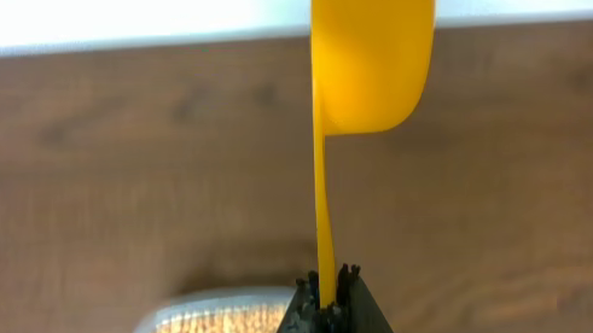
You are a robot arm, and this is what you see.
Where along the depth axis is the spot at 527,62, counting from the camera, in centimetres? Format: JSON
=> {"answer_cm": 47.5}
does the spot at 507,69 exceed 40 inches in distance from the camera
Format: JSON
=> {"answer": false}
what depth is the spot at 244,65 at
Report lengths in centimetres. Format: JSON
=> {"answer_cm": 45.7}
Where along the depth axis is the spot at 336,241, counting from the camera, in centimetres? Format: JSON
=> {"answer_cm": 40.4}
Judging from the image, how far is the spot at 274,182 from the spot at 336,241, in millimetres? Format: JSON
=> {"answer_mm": 90}
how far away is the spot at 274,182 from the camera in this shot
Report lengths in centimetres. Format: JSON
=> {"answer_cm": 42.0}
